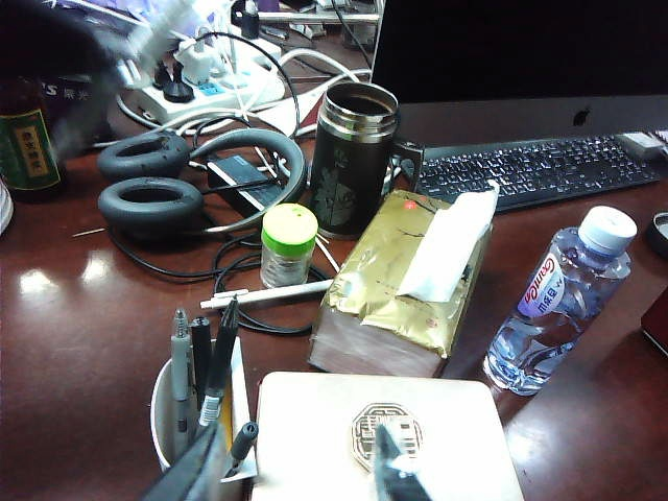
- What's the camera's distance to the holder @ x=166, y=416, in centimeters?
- The holder @ x=166, y=416 sits about 28.4 cm away.
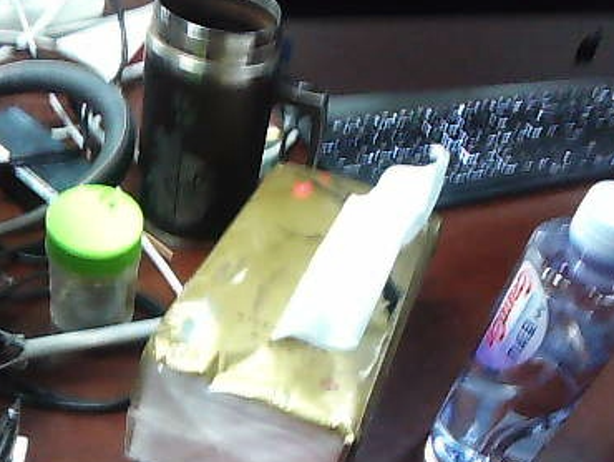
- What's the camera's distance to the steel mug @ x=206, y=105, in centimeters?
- The steel mug @ x=206, y=105 sits about 45.0 cm away.
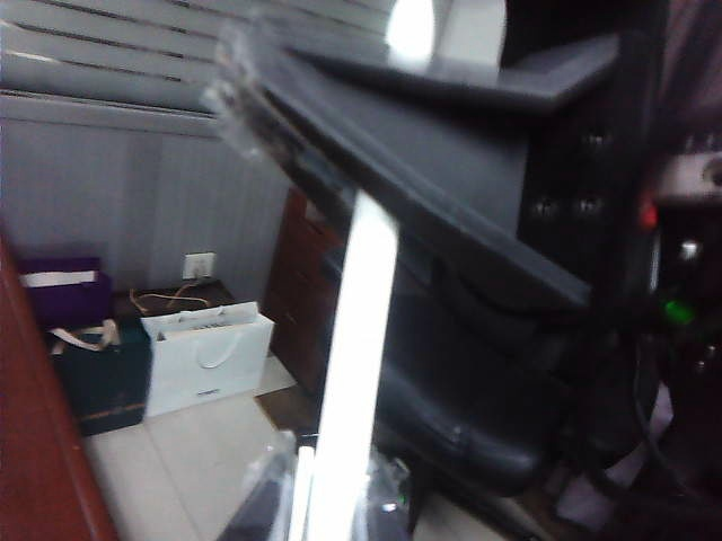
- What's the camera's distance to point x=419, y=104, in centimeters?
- Point x=419, y=104 sits about 9.9 cm away.
